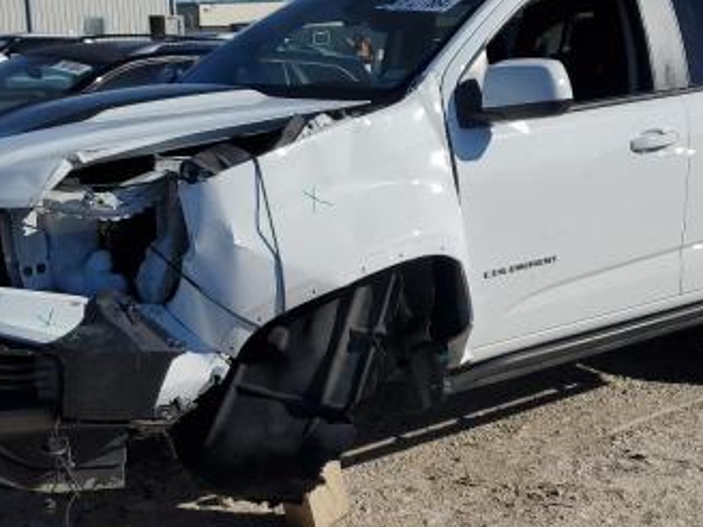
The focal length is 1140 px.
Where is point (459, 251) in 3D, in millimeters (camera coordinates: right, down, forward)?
(362, -40, 3798)

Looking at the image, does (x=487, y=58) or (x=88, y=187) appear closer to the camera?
(x=88, y=187)

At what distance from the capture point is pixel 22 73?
315 inches

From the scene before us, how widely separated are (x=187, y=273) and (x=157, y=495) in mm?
1402

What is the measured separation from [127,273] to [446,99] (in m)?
1.21

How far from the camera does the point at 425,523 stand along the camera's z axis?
4.06 meters

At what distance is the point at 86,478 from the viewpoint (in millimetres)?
3334

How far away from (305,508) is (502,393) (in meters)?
1.72

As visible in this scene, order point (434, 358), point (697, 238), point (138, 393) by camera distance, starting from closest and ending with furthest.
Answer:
point (138, 393) < point (434, 358) < point (697, 238)

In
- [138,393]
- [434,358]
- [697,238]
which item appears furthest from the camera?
[697,238]

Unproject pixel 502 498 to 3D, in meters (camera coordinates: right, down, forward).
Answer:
(0.57, 0.88, 4.25)

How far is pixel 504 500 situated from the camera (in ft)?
13.9

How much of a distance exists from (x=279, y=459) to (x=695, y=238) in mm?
2100

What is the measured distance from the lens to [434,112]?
381cm

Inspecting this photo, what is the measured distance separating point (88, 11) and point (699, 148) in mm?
49026

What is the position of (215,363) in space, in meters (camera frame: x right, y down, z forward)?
(-0.39, 0.29, 3.33)

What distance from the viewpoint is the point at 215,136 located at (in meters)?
3.44

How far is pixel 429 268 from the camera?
3852mm

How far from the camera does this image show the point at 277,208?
3.37 metres

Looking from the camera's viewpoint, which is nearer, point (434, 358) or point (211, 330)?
point (211, 330)

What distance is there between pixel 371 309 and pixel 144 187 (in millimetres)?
825

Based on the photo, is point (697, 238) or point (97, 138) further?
point (697, 238)

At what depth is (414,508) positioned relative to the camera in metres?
4.19
